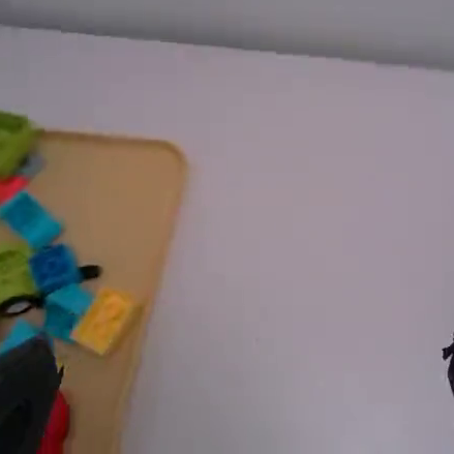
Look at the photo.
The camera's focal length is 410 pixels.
What lateral offset separates the yellow block at (104, 323) from the gripper's fingertips (cm)? left 11.7 centimetres
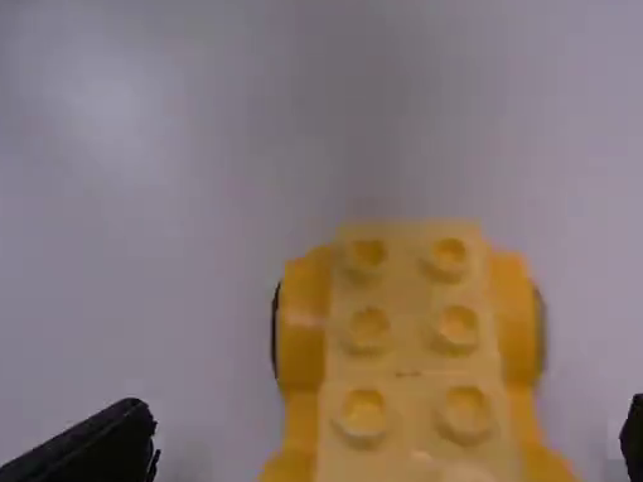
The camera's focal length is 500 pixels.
What lateral offset separates the studded chassis at (411, 352) from the gripper's fingertips (cm)? right 0.4 centimetres
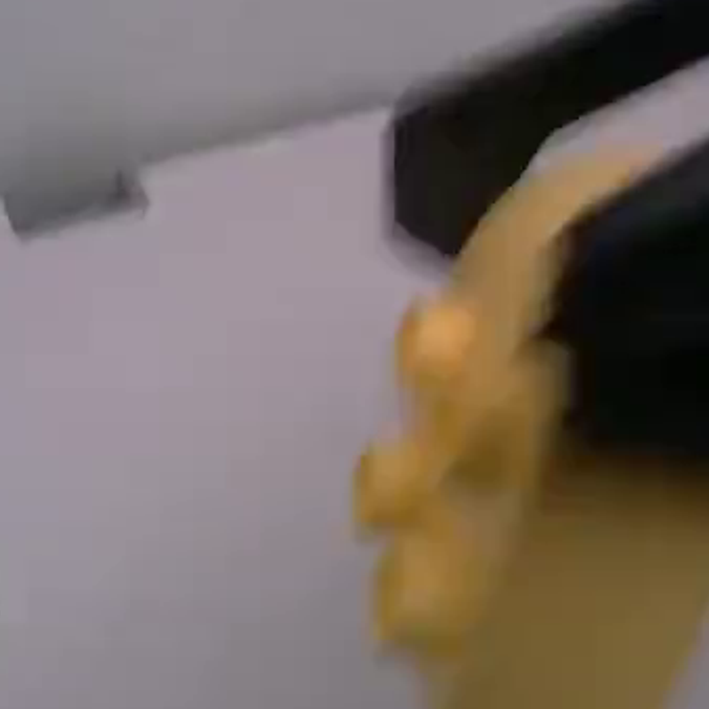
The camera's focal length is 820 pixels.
What lateral offset separates the yellow block at (584, 592) from the gripper's fingertips (cm)? right 1.6 centimetres
